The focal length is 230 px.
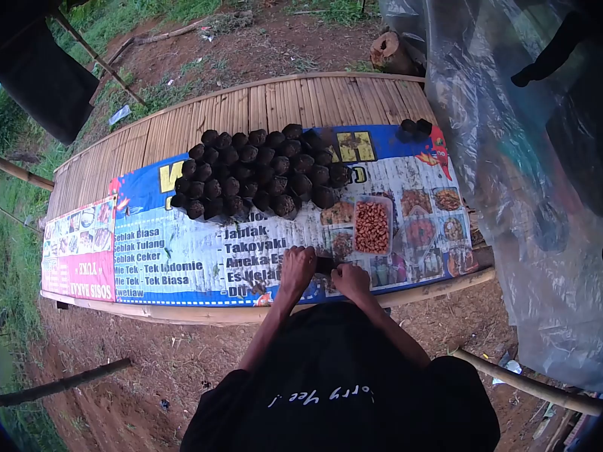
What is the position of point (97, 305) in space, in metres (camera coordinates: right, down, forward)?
(-0.896, 0.350, 0.671)

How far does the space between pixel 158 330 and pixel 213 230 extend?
1.40 metres

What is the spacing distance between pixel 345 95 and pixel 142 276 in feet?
3.40

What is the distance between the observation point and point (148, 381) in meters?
1.36

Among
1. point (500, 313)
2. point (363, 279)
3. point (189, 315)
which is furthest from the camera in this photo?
point (500, 313)

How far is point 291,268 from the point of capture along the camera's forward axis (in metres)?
0.52

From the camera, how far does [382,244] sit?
2.081ft

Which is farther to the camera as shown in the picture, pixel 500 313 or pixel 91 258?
pixel 500 313

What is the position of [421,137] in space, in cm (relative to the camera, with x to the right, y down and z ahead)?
(42.3, -31.1, 69.3)

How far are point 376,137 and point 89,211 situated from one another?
1.34 m

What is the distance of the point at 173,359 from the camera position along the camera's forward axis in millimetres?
1378

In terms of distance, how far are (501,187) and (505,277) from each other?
420 millimetres

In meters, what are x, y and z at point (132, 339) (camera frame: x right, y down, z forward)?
(-1.458, 0.984, 1.423)

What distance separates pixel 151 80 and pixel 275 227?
11.248ft

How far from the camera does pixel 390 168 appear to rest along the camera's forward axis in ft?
2.33

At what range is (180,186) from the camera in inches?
26.77

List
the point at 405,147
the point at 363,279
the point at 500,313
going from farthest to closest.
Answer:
the point at 500,313
the point at 405,147
the point at 363,279

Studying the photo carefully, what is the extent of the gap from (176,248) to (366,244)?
61.7cm

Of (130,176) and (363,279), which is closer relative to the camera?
(363,279)

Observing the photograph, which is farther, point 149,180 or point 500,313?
point 500,313

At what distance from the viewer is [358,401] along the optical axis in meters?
0.21

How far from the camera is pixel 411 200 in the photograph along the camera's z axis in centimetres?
68.5

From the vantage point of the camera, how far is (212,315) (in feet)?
2.18
